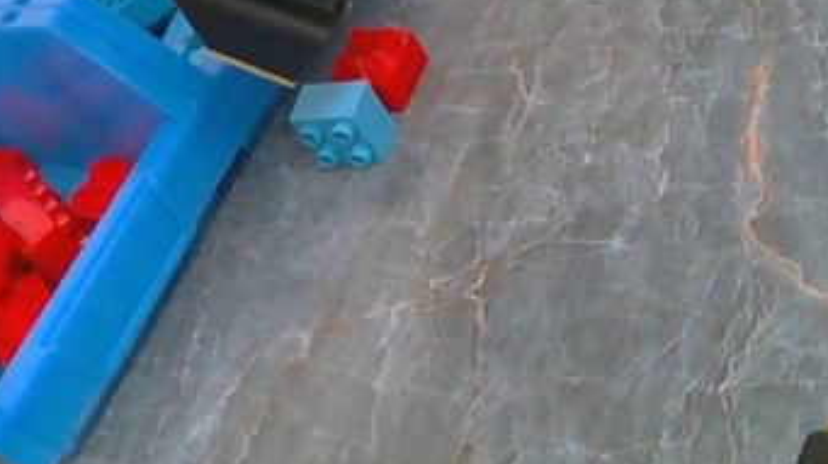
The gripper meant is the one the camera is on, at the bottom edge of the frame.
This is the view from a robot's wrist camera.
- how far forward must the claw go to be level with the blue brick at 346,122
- 27.5 centimetres
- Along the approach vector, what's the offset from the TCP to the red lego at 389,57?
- 31.2 centimetres
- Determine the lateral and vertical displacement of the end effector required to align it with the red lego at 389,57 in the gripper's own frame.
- 2.4 centimetres to the right; 8.8 centimetres down
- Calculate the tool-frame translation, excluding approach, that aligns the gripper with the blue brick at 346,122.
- 0.5 centimetres to the right; 10.1 centimetres down
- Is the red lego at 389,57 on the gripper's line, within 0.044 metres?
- no
